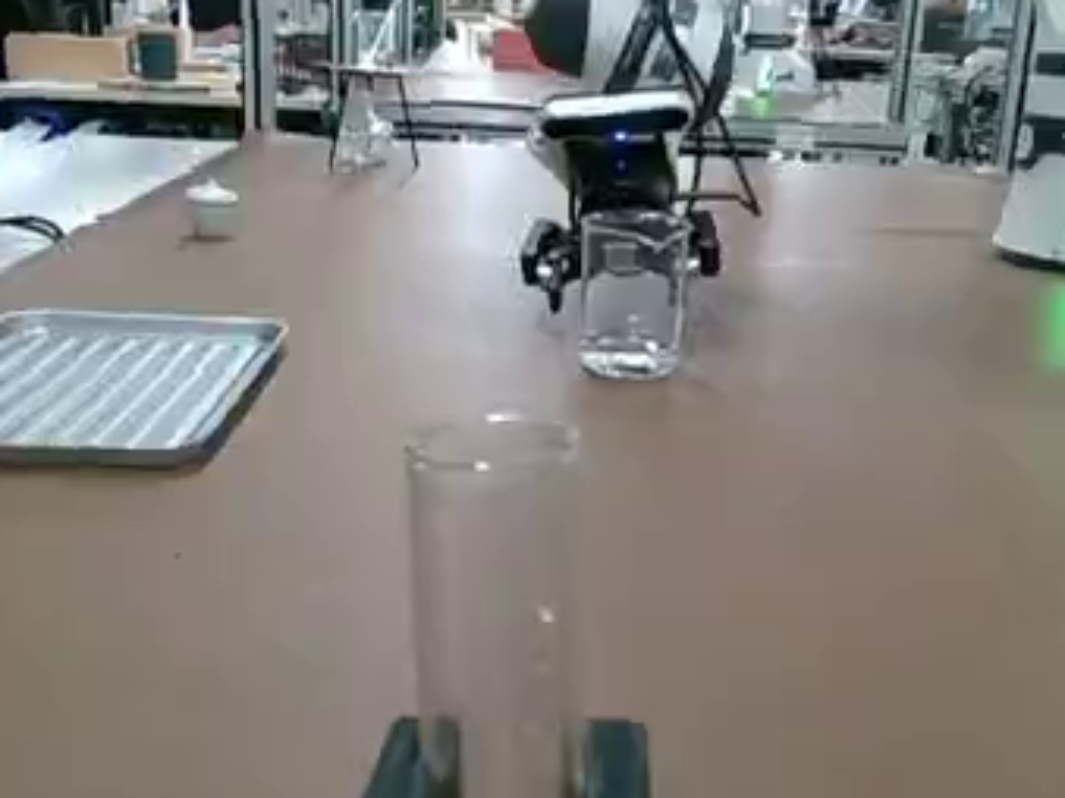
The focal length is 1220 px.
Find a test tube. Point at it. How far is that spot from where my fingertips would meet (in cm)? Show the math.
Where the fingertips would meet: pixel (522, 783), depth ≈ 15.6 cm
Test tube: pixel (494, 479), depth ≈ 13.4 cm
Ahead = object depth - fingertip depth = 13.4 - 15.6 = -2.2 cm
Right of the fingertips ≈ -0.2 cm
Down from the fingertips ≈ -4.1 cm
Distance = √(ahead² + right² + down²) = √((-2.2)² + (-0.2)² + (-4.1)²) = 4.7 cm
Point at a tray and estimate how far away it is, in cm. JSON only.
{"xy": [39, 388], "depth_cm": 71.7}
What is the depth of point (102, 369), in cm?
76.2
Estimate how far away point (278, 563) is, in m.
0.532
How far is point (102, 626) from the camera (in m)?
0.475
